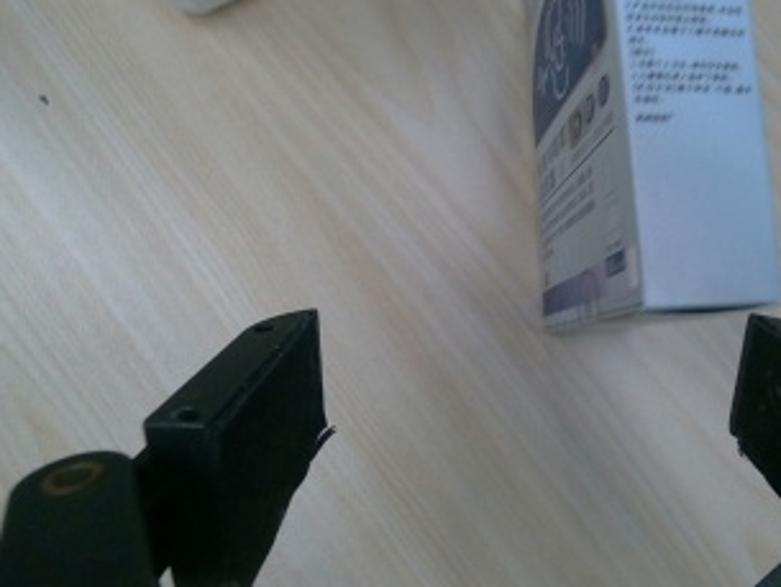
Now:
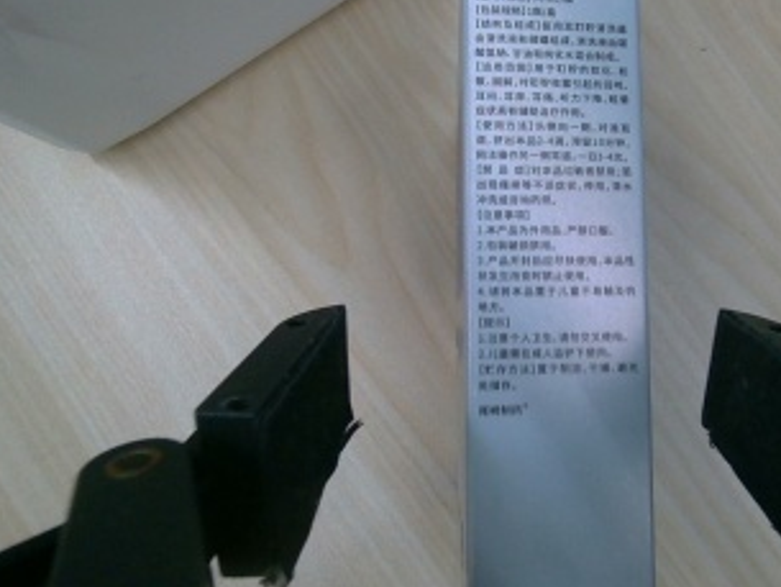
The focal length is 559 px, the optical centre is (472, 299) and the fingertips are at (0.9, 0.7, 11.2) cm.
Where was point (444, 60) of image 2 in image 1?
out of view
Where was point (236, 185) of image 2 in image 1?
[328, 49]
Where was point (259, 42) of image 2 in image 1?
out of view
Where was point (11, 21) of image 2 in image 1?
out of view
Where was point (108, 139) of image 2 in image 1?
[208, 2]
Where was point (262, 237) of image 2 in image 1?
[354, 94]
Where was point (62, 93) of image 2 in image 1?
out of view
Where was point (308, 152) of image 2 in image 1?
[392, 21]
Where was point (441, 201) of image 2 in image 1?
[512, 63]
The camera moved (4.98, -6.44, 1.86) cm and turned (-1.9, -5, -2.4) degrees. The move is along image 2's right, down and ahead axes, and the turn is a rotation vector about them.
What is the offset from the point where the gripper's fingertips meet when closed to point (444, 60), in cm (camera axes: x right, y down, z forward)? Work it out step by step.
Same point in image 1: out of view, so can't triangulate
Depth ≈ 19.9 cm
Right of the camera = (x - centre x) * depth / focal length = (444 - 472) * 19.9 / 559 = -1.0 cm
Down from the camera = (y - centre y) * depth / focal length = (60 - 299) * 19.9 / 559 = -8.5 cm
From the fingertips = (right, down, depth) - fingertips = (-1.0, -8.5, 19.9) - (0.9, 0.7, 11.2) = (-1.9, -9.2, 8.7) cm
Between the fingers? no
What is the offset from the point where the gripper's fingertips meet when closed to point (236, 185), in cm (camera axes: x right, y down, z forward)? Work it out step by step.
Same point in image 1: (328, 49)
Lens distortion: small
Corrected for the turn = (328, 49) rotated by (1.9, 5, 2.4) degrees = (388, 26)
Shift in y = 26 - 185 = -159 px
Pixels from centre = 26 - 299 = -273 px
Depth = (focal length * move down - pixels from centre * move ahead) / shift = (559 * (-6.44) - (-273) * 1.86) / (-159) = (-3599.96 - (-507.78)) / (-159) = -3092.18 / (-159) = 19.4 cm
Right of the camera = (x - centre x) * depth / focal length = (236 - 472) * 19.4 / 559 = -8.2 cm
Down from the camera = (y - centre y) * depth / focal length = (185 - 299) * 19.4 / 559 = -4.0 cm
From the fingertips = (right, down, depth) - fingertips = (-8.2, -4.0, 19.4) - (0.9, 0.7, 11.2) = (-9.1, -4.7, 8.2) cm
Between the fingers? no
